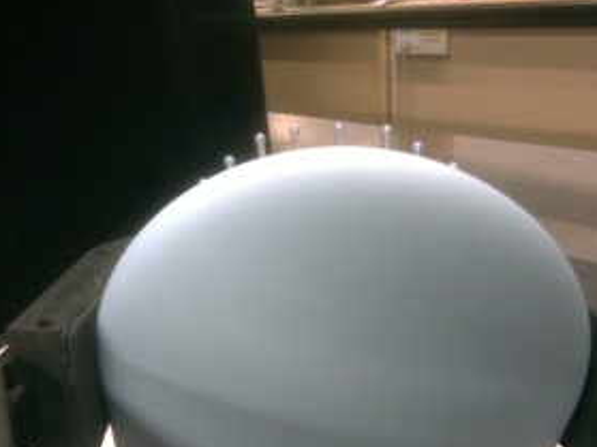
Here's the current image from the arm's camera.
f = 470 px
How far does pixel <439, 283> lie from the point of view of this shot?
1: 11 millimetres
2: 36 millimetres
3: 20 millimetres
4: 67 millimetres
4
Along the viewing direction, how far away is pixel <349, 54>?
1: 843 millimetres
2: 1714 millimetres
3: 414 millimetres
2
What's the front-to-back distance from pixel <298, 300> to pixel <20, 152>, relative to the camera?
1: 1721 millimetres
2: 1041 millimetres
2
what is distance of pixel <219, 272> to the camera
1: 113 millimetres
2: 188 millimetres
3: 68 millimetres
3
